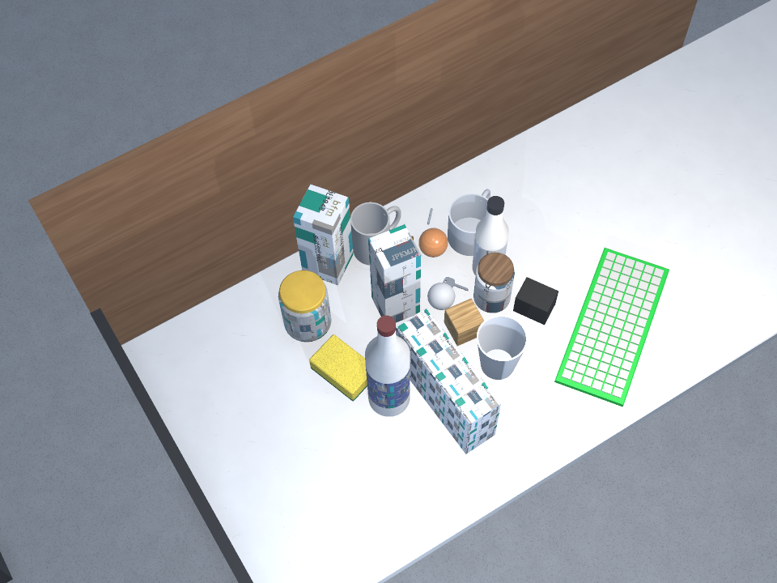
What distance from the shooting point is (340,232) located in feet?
6.650

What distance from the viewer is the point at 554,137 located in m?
2.301

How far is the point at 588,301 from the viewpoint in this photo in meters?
2.105

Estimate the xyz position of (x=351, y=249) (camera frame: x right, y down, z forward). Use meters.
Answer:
(-0.071, -0.080, 2.151)

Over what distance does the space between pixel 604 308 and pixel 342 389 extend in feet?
1.687

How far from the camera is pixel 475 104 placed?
2.674 meters

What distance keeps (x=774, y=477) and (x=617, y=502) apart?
0.401 meters

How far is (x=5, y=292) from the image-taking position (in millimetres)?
3046

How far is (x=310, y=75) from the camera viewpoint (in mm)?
2232

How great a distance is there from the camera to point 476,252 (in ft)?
6.825

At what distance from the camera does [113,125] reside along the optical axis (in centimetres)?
330.5

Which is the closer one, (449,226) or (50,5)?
(449,226)

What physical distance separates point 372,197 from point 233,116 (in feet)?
2.039

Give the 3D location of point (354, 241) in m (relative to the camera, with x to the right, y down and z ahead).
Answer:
(-0.064, -0.094, 2.117)

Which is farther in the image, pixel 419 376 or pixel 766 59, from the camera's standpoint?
pixel 766 59

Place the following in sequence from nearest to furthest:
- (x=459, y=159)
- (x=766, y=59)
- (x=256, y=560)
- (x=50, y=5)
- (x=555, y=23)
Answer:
1. (x=256, y=560)
2. (x=766, y=59)
3. (x=555, y=23)
4. (x=459, y=159)
5. (x=50, y=5)

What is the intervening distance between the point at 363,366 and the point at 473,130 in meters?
0.950
